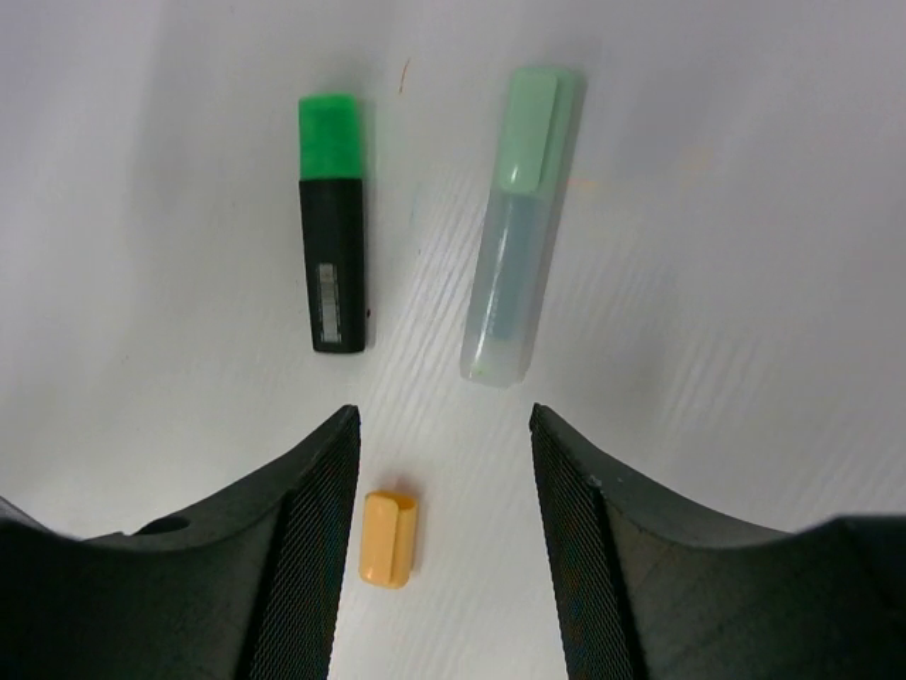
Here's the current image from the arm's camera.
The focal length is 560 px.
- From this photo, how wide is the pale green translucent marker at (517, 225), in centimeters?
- From the image, the width of the pale green translucent marker at (517, 225) is estimated at 3 centimeters.
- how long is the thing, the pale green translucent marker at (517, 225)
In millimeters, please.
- A ruler laid along the pale green translucent marker at (517, 225) would read about 118 millimeters.
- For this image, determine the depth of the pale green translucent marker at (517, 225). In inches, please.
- The camera sees the pale green translucent marker at (517, 225) at a depth of 8 inches.
